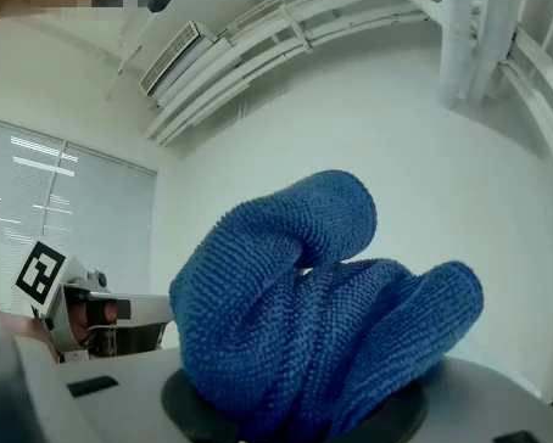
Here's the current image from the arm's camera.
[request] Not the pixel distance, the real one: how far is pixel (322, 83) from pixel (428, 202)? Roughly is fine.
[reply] approximately 1.2 metres
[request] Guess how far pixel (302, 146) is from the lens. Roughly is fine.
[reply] approximately 1.3 metres
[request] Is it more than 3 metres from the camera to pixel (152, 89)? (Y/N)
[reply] N
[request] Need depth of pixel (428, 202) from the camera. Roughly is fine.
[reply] approximately 0.8 metres
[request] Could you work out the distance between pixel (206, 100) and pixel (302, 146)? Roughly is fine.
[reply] approximately 1.1 metres
